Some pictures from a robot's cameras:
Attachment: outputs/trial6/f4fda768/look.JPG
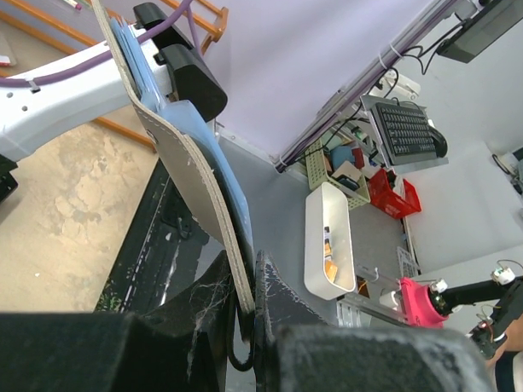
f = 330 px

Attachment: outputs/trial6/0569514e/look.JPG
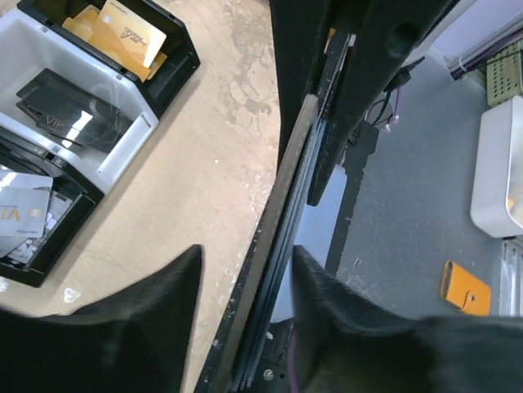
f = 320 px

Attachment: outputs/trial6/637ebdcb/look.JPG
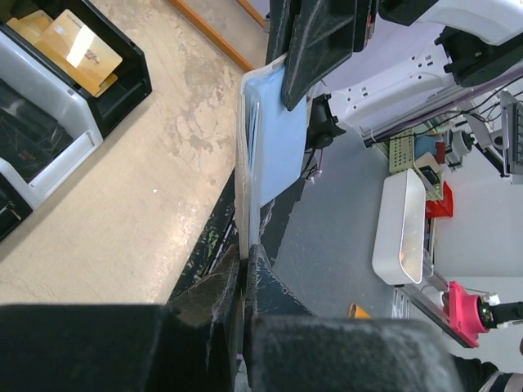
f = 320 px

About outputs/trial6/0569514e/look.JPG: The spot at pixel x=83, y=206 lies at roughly 35.7 cm from the camera.
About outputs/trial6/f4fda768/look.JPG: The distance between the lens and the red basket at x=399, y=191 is 314.8 cm.
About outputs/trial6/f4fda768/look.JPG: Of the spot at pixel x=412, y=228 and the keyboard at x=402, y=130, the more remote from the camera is the spot at pixel x=412, y=228.
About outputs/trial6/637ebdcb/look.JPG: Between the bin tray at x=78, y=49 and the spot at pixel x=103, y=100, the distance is 7.0 cm.
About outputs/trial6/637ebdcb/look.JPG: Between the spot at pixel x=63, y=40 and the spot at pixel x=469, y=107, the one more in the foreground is the spot at pixel x=63, y=40.
